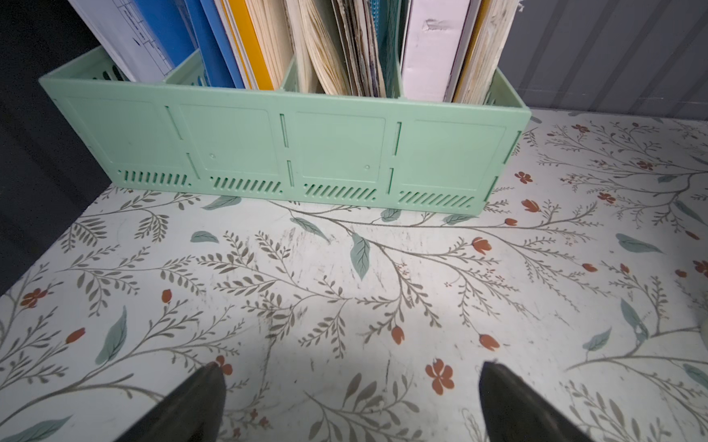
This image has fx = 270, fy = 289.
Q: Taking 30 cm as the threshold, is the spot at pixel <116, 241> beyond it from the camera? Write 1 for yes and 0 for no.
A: 0
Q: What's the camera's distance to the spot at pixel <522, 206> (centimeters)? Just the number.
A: 25.4
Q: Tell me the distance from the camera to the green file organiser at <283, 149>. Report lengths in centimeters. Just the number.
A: 20.8
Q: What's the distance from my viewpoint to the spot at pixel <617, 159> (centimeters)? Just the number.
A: 31.1
